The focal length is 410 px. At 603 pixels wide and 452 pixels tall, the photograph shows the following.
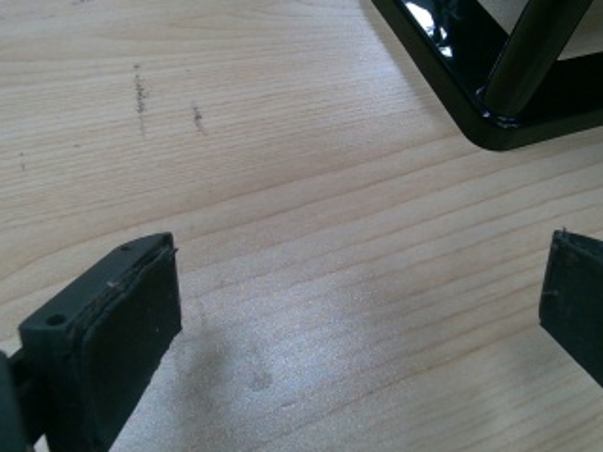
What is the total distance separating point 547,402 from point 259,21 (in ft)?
0.62

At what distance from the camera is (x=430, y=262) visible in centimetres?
13.1

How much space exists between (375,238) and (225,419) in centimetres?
7.0

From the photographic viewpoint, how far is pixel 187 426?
0.350 feet

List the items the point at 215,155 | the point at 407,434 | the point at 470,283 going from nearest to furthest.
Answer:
the point at 407,434
the point at 470,283
the point at 215,155

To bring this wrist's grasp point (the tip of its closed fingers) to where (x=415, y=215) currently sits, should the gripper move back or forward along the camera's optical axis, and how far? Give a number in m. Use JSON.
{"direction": "forward", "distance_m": 0.027}

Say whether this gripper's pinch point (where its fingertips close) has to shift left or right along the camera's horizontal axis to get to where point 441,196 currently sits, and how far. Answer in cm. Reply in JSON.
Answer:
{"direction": "right", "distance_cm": 3.7}

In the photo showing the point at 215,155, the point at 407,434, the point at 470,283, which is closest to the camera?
the point at 407,434

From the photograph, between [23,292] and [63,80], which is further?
[63,80]

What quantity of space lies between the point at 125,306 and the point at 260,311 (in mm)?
57

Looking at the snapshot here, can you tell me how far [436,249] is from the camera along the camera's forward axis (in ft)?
0.44

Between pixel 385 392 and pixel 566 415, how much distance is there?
0.05 meters

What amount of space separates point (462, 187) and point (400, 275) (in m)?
0.04

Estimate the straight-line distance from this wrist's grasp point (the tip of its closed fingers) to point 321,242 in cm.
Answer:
2.3

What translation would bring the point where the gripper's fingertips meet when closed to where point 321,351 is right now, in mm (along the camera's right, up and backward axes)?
(-8, -28, -3)

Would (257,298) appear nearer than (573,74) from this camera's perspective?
Yes

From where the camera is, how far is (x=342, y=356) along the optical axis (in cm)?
11.6

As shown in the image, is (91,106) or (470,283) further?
(91,106)

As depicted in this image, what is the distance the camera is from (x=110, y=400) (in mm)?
67

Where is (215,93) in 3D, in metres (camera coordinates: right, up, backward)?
(-0.035, 0.055, -0.169)

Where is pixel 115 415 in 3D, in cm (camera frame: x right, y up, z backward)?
(-3.1, -3.2, -6.9)

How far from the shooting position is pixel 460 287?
0.13 m

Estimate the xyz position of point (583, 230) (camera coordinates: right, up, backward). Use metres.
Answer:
(0.097, -0.002, -0.137)

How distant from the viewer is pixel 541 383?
0.11 metres

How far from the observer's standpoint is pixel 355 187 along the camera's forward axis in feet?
0.48

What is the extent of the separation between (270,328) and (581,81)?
151 millimetres

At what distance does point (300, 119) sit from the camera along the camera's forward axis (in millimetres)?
162
